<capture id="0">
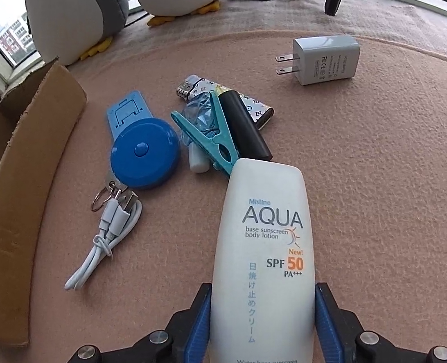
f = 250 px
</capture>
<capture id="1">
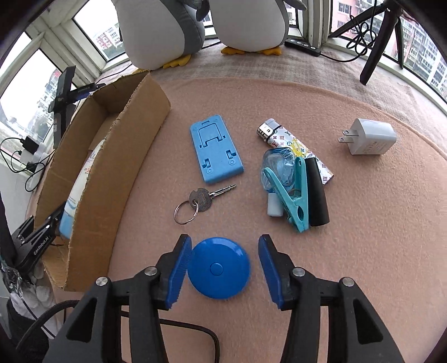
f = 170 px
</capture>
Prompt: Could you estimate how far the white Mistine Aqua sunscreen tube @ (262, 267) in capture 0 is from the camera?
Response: It's 96 millimetres away.

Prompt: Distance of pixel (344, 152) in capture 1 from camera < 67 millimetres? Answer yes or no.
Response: no

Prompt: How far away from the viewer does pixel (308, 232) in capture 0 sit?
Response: Looks like 110 millimetres.

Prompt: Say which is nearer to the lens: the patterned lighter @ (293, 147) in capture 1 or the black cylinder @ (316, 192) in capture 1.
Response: Pretty sure it's the black cylinder.

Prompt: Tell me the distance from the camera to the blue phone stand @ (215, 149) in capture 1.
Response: Roughly 159 millimetres from the viewpoint.

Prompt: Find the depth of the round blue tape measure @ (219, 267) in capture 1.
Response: I'd estimate 118 millimetres.

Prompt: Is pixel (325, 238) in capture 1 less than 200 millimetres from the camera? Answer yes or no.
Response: yes

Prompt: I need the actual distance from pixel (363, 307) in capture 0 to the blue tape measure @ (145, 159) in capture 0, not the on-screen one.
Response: Close to 155 millimetres.

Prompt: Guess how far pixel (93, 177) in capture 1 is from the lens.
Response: 117 millimetres, roughly.

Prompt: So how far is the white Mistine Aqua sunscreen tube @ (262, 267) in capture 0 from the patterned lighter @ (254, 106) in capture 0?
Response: They're about 110 millimetres apart.

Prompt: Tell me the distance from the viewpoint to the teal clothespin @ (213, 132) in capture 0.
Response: 150 millimetres or so.

